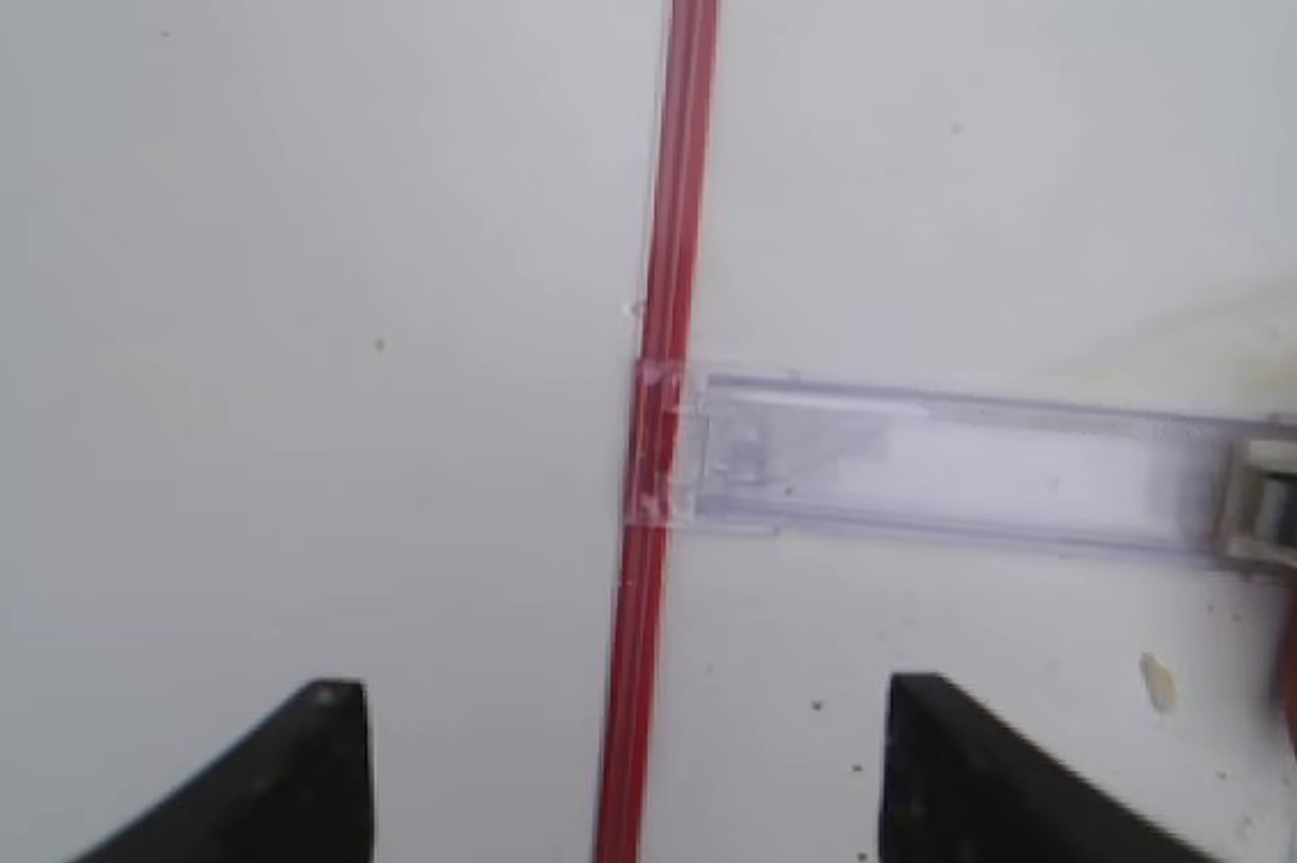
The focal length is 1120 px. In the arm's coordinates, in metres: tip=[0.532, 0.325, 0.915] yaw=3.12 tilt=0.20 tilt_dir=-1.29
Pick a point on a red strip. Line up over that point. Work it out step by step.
Red strip: at (653, 554)
Where the gripper would land: (655, 507)
Error right in the picture ≈ 0.000 m
Error up in the picture ≈ -0.011 m
Picture right, in the arm's axes = (cos(yaw), sin(yaw)) = (cos(3.12), sin(3.12)) = (-1.000, 0.022)
Picture up, in the arm's axes = (-sin(yaw), cos(yaw)) = (-0.022, -1.000)
Move = error right × picture right + error up × picture up = 0.000 × (-1.000, 0.022) + (-0.011) × (-0.022, -1.000) = (0.000, 0.011) m
Target = tip + move = (0.532, 0.325) + (0.000, 0.011) = (0.532, 0.336) m
Length of the move = √(0.000² + 0.011²) = 0.011 m
Lined up before the move (within 0.02 m)? 0.011 < 0.02, so yes
